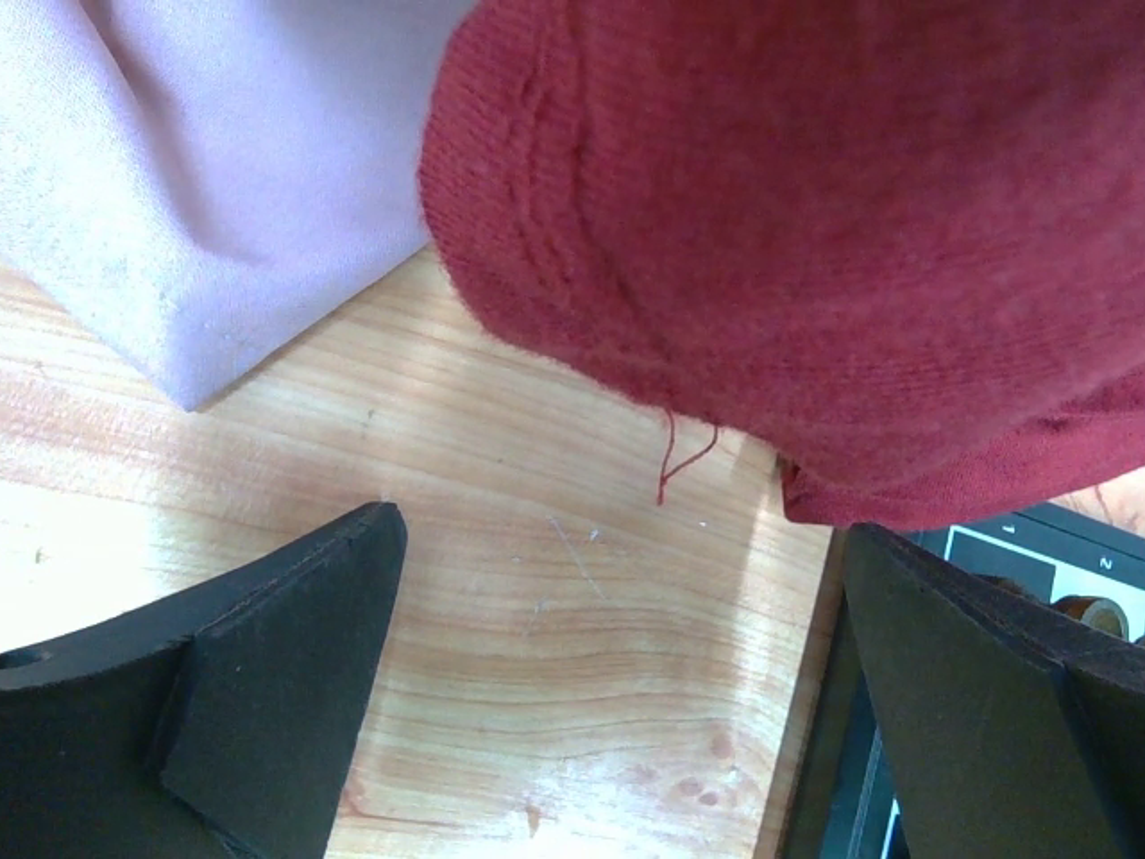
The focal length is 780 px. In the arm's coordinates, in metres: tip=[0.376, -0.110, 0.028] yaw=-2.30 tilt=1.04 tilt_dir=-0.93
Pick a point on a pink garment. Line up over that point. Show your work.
Pink garment: pixel (165, 144)
Where the gripper would land: (594, 534)
Offset right in the image ≈ -0.084 m
Offset up in the image ≈ 0.063 m
Image right, in the arm's axes = (cos(yaw), sin(yaw)) = (cos(-2.30), sin(-2.30)) = (-0.666, -0.746)
Image up, in the arm's axes = (-sin(yaw), cos(yaw)) = (0.746, -0.666)
Move = offset right × image right + offset up × image up = -0.084 × (-0.666, -0.746) + 0.063 × (0.746, -0.666) = (0.103, 0.021) m
New position = tip + move = (0.376, -0.110) + (0.103, 0.021) = (0.479, -0.089) m
Distance to move = √(0.103² + 0.021²) = 0.105 m
Lined up to begin with (within 0.02 m)? 0.105 ≥ 0.02, so no
